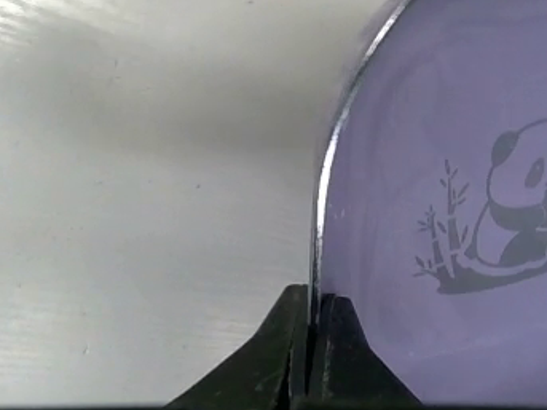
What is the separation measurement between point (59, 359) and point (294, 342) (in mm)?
161

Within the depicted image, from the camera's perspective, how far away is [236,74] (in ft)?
0.786

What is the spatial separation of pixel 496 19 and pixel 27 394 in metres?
0.206

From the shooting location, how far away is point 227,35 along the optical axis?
0.236 metres

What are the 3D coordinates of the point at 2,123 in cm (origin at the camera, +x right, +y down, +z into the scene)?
(-8.8, -2.6, 21.8)

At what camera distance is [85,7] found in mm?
219

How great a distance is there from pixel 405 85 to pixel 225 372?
8.3 cm

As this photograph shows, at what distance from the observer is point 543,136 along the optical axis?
0.534 feet

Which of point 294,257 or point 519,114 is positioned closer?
point 519,114

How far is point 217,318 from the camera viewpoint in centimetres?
25.8

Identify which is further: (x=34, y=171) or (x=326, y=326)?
(x=34, y=171)

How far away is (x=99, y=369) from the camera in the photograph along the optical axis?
246mm

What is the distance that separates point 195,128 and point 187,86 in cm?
1.5

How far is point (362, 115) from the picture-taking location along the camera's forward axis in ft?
0.469

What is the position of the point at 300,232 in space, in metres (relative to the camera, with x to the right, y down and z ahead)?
(0.012, 0.011, 0.262)

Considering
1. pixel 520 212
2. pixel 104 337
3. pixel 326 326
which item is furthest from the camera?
pixel 104 337

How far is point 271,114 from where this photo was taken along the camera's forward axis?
0.812 ft

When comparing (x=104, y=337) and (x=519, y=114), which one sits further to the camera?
(x=104, y=337)

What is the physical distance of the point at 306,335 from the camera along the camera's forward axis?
11.0 cm

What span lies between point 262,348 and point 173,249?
5.80 inches

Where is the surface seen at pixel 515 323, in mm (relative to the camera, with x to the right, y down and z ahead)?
(72, 35, 179)

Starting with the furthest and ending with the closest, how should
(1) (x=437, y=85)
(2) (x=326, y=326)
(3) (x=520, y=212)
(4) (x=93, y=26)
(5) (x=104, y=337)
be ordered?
(5) (x=104, y=337) > (4) (x=93, y=26) > (3) (x=520, y=212) > (1) (x=437, y=85) > (2) (x=326, y=326)

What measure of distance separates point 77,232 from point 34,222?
14 mm
